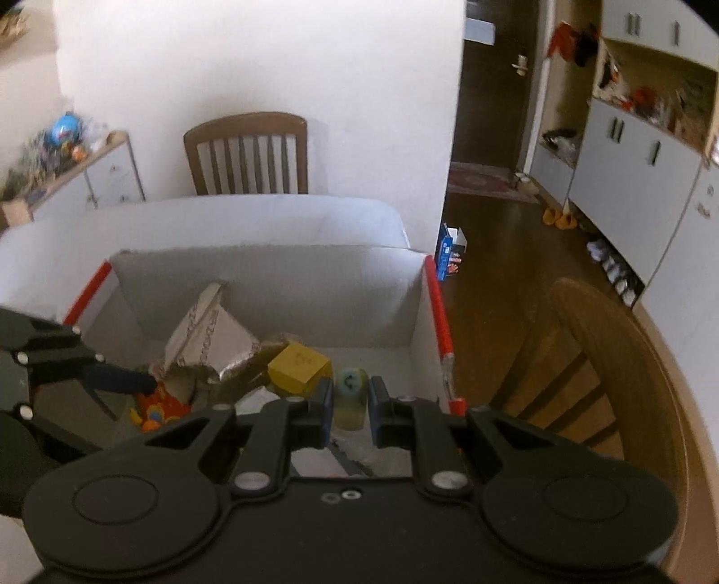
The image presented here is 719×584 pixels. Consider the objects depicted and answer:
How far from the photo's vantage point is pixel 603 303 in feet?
1.076

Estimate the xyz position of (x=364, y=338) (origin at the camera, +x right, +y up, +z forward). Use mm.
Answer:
(10, -28, 303)

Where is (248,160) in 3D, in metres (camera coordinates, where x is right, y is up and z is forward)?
(-0.386, 0.544, 1.110)

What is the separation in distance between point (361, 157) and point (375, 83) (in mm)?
291

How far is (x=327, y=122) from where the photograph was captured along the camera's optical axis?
106.1 centimetres

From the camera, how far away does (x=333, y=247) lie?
24.2 centimetres

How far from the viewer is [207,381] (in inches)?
8.34

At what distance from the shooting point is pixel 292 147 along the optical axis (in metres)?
1.072

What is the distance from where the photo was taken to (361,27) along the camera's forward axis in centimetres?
81.0

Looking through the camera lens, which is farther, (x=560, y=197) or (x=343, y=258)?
(x=560, y=197)

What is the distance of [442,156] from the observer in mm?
1143

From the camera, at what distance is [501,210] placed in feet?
7.020

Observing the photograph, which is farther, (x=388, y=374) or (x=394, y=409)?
(x=388, y=374)

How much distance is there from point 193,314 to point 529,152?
299.1cm

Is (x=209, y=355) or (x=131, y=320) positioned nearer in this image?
(x=209, y=355)

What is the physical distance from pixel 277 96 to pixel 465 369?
120.9 cm

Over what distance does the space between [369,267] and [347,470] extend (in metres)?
0.145

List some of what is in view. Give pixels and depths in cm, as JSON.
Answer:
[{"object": "toy", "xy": [157, 407], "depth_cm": 18.3}]
